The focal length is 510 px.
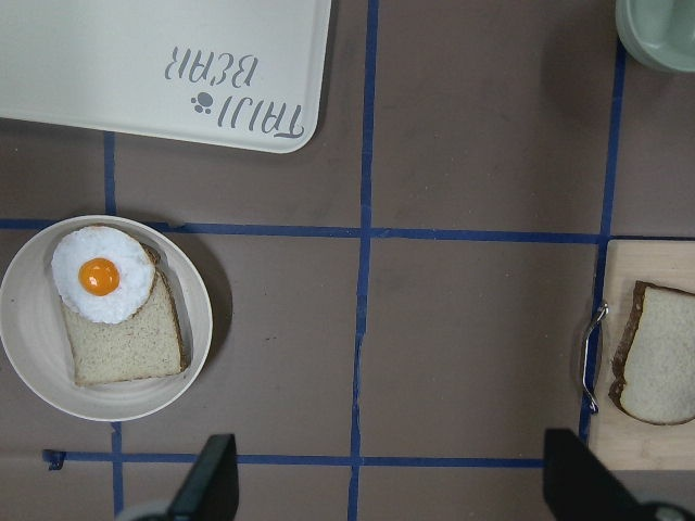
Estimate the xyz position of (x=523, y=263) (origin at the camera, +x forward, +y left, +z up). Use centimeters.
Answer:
(50.3, -17.3, -0.3)

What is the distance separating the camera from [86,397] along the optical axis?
494 millimetres

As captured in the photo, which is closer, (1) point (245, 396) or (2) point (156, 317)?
(2) point (156, 317)

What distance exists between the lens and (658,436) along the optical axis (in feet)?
1.700

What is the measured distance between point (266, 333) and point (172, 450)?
15.9 cm

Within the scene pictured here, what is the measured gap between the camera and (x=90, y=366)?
48.7 centimetres

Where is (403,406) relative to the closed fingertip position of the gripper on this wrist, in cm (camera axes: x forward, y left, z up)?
(35.9, -4.3, -9.3)

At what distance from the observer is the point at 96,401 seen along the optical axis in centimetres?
49.4

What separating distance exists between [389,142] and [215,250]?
7.78 inches

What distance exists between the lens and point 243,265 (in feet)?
1.627

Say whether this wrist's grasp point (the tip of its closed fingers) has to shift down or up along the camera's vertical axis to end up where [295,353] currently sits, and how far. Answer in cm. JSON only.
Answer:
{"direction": "down", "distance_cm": 3.6}

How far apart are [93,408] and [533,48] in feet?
1.786

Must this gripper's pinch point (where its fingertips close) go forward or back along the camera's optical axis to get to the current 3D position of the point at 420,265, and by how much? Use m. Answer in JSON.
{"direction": "forward", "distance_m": 0.340}

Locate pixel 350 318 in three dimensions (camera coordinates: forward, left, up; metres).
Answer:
(0.506, 0.000, -0.058)

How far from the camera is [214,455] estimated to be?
131 mm

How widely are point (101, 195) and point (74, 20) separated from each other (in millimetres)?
160

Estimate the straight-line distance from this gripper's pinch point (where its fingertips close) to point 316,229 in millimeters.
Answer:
347

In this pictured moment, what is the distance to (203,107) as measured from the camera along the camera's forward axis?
0.472 metres

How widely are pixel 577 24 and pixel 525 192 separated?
163 millimetres

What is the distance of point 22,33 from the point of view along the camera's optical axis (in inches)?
18.03

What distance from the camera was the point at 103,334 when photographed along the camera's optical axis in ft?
1.583

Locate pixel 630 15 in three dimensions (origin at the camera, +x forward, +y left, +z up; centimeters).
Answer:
(42.6, -23.8, 20.8)

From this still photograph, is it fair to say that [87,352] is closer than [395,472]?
Yes

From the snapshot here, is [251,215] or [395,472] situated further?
[395,472]

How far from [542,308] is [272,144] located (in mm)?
313
